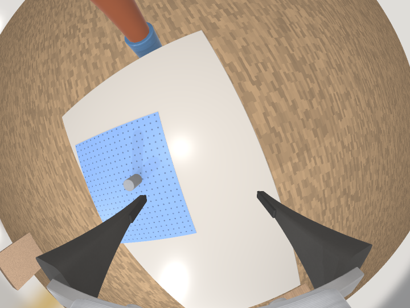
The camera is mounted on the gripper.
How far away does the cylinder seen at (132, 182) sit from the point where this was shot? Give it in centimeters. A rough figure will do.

36 cm

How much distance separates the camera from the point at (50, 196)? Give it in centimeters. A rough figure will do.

114 cm

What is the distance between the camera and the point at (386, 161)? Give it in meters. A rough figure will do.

1.13 m

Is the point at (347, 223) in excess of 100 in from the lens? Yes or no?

No

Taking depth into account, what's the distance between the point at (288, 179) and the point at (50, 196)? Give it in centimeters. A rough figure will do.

229 cm

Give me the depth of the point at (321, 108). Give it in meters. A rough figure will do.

1.06 m

